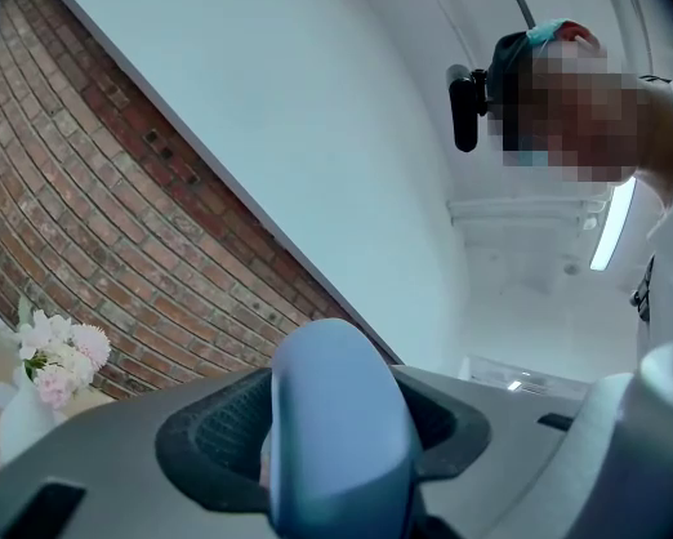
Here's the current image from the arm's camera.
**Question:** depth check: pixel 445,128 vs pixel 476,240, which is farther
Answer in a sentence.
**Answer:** My answer is pixel 476,240.

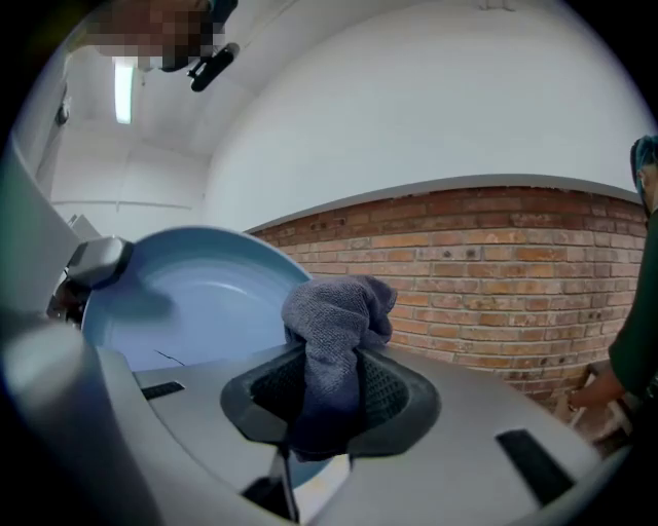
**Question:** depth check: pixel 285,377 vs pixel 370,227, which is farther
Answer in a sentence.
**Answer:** My answer is pixel 370,227.

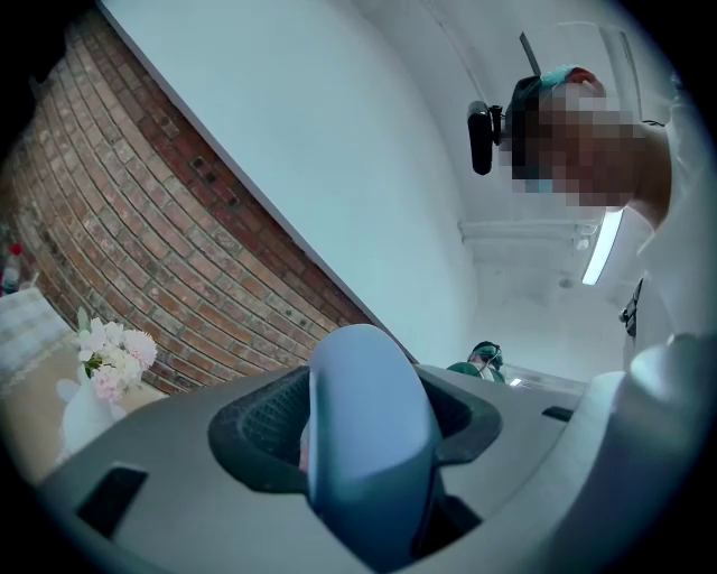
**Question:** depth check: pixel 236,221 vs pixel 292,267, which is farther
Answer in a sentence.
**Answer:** My answer is pixel 292,267.

